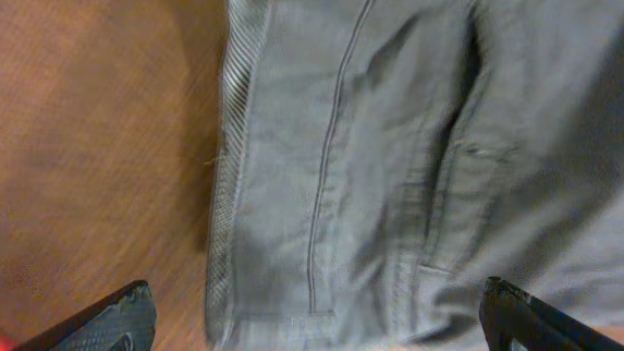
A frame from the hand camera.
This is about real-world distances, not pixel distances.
The point at column 448, row 276 lies at a distance from the point at column 15, row 34 of about 23.1cm.
The point at column 241, row 82 sits 15.8cm from the camera.
The camera is separated from the point at column 209, row 309 by 17.8cm.
The vector from the point at column 260, row 193 to the point at column 209, row 309 has a length of 6.5cm.
